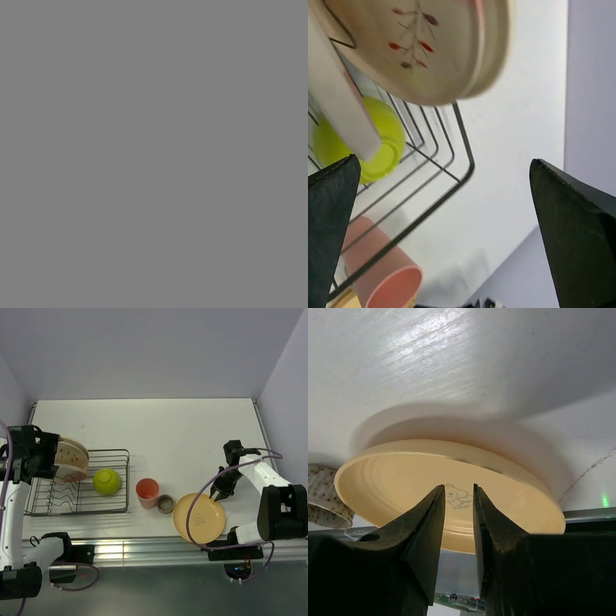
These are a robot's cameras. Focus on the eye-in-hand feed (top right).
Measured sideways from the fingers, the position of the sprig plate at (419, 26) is 0.02 m to the left.
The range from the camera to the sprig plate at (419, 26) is 0.22 m.
